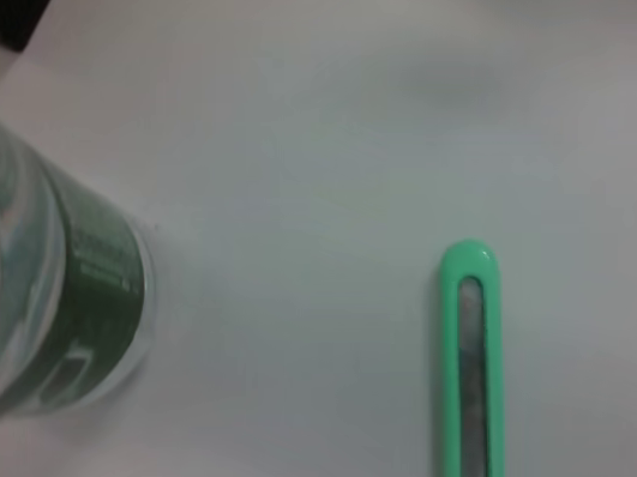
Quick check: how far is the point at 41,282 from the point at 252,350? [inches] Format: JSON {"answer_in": 3.6}
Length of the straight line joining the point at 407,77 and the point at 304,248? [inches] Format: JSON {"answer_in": 2.3}
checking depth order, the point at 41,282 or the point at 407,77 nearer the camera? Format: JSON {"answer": "point at 41,282"}
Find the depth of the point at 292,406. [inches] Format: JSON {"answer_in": 7.9}
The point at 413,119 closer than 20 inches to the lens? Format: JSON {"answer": true}
